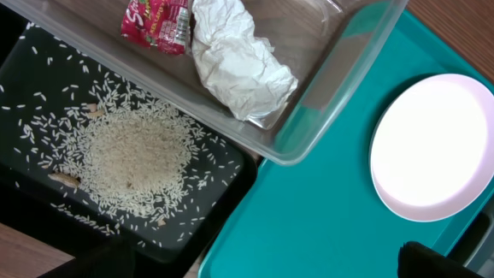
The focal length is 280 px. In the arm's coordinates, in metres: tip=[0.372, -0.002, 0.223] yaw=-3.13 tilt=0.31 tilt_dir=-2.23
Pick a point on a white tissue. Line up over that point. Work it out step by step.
White tissue: pixel (248, 80)
Spot straight below the gripper: (228, 141)
Error right in the image ≈ 0.018 m
Error up in the image ≈ 0.065 m
Image right, in the arm's axes = (cos(yaw), sin(yaw)) = (cos(-3.13), sin(-3.13)) = (-1.000, -0.012)
Image up, in the arm's axes = (-sin(yaw), cos(yaw)) = (0.012, -1.000)
Move = error right × image right + error up × image up = 0.018 × (-1.000, -0.012) + 0.065 × (0.012, -1.000) = (-0.017, -0.065) m
Goal = tip + move = (0.372, -0.002) + (-0.017, -0.065) = (0.355, -0.067) m
Distance to move = √((-0.017)² + (-0.065)²) = 0.067 m
Lined up before the move (within 0.02 m)? 0.067 ≥ 0.02, so no
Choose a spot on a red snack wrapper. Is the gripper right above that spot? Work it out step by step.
Red snack wrapper: pixel (155, 21)
Spot straight below the gripper: (228, 141)
Error right in the image ≈ -0.066 m
Error up in the image ≈ 0.119 m
Image right, in the arm's axes = (cos(yaw), sin(yaw)) = (cos(-3.13), sin(-3.13)) = (-1.000, -0.012)
Image up, in the arm's axes = (-sin(yaw), cos(yaw)) = (0.012, -1.000)
Move = error right × image right + error up × image up = -0.066 × (-1.000, -0.012) + 0.119 × (0.012, -1.000) = (0.067, -0.118) m
Goal = tip + move = (0.372, -0.002) + (0.067, -0.118) = (0.439, -0.120) m
Distance to move = √(0.067² + (-0.118)²) = 0.136 m
Lined up (within 0.02 m)? 0.136 ≥ 0.02, so no
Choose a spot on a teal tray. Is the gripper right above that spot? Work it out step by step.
Teal tray: pixel (311, 239)
Spot straight below the gripper: (228, 141)
Error right in the image ≈ 0.104 m
Error up in the image ≈ -0.133 m
Image right, in the arm's axes = (cos(yaw), sin(yaw)) = (cos(-3.13), sin(-3.13)) = (-1.000, -0.012)
Image up, in the arm's axes = (-sin(yaw), cos(yaw)) = (0.012, -1.000)
Move = error right × image right + error up × image up = 0.104 × (-1.000, -0.012) + (-0.133) × (0.012, -1.000) = (-0.106, 0.132) m
Goal = tip + move = (0.372, -0.002) + (-0.106, 0.132) = (0.266, 0.130) m
Distance to move = √((-0.106)² + 0.132²) = 0.169 m
Lined up (within 0.02 m)? 0.169 ≥ 0.02, so no
